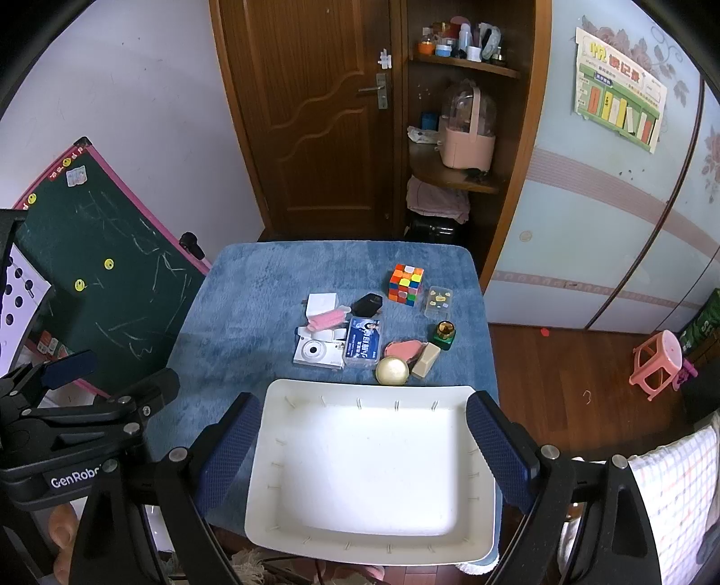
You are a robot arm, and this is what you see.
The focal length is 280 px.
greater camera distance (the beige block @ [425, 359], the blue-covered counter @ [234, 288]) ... blue-covered counter
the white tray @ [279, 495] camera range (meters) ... 0.350
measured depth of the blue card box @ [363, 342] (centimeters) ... 46.5
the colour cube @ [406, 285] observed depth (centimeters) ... 50.7
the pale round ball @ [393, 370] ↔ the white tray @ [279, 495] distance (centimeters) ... 27.3
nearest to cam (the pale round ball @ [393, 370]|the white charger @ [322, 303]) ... pale round ball
